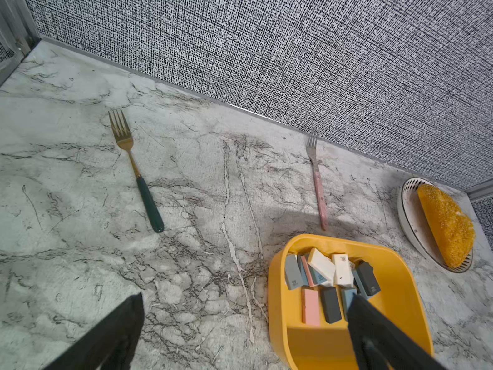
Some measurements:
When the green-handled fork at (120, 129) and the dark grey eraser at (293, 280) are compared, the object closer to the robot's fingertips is the dark grey eraser.
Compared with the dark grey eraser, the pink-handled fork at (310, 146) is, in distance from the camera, farther.
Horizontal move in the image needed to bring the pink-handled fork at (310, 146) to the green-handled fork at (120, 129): left.
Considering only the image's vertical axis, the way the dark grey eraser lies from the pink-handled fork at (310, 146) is down.
